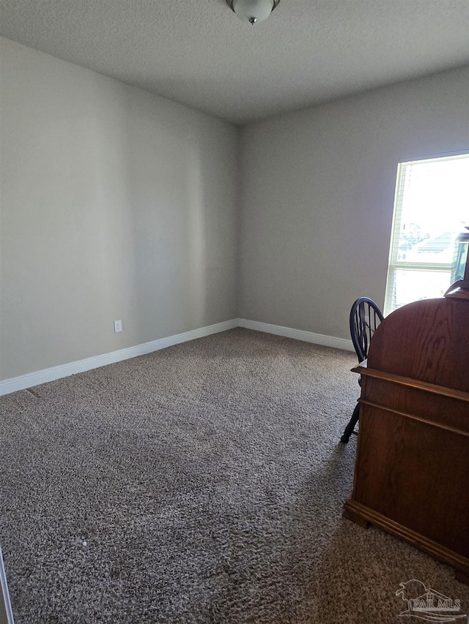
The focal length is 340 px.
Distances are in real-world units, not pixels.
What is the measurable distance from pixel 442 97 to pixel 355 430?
2827mm

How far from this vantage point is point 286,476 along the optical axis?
69.1 inches

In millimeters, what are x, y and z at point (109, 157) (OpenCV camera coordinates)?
(-1133, -1402, 3049)

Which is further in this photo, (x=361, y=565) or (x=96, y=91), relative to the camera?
(x=96, y=91)

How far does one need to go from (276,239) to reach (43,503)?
3.40m

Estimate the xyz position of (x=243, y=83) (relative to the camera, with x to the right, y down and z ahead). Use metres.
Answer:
(0.08, -2.04, 3.00)

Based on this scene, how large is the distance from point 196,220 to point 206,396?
2.14 meters

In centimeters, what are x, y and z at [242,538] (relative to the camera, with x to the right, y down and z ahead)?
(3, 94, 139)

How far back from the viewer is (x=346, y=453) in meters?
1.93

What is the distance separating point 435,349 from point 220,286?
3.33 m

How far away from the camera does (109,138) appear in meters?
3.03

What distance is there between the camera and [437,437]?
1.20m

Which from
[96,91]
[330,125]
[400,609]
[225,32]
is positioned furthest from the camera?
[330,125]

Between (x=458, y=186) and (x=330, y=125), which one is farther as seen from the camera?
(x=330, y=125)

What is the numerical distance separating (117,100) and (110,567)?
341 cm

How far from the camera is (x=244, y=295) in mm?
4570

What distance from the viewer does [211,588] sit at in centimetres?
119

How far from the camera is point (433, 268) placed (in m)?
3.11

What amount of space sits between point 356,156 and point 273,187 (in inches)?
39.3

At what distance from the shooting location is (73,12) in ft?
6.70

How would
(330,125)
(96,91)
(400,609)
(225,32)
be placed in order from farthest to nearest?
(330,125)
(96,91)
(225,32)
(400,609)

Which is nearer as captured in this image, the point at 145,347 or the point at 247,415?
the point at 247,415

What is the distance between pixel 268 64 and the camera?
268 cm
